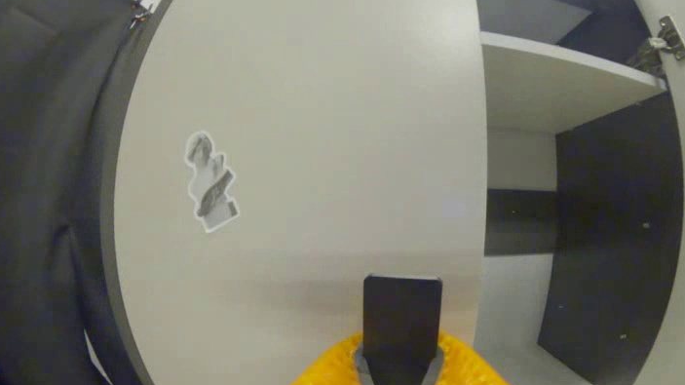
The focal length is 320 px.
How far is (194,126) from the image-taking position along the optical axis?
195 mm

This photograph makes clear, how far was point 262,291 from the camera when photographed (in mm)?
185

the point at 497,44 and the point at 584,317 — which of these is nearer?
the point at 497,44

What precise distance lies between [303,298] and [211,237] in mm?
74

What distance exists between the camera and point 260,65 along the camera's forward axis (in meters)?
0.19

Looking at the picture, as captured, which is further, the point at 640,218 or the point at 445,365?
the point at 640,218

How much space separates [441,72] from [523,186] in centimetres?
37.4

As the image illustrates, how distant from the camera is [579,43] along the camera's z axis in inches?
12.92

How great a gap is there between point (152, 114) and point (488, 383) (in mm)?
271

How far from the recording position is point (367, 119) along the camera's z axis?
182 mm

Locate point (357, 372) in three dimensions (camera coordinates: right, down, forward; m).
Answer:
(0.003, 0.083, 0.107)

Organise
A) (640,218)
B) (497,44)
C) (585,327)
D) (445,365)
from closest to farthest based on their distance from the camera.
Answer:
(445,365), (497,44), (640,218), (585,327)

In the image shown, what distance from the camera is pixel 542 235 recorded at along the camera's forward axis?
45.1 cm

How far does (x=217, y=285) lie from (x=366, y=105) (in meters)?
0.16

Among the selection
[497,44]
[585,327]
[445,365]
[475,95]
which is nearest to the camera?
[445,365]

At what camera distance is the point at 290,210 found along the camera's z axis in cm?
18.5

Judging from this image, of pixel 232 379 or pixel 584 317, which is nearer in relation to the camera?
pixel 232 379

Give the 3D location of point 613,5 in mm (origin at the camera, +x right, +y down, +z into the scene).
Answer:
(345, -289, 218)

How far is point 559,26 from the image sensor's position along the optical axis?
1.114 ft

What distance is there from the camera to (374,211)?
17.9 cm

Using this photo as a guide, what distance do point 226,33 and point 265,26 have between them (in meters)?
0.03

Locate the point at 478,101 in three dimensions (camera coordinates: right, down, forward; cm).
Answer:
(8.4, -6.5, 17.4)

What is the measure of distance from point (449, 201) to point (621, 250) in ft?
1.03
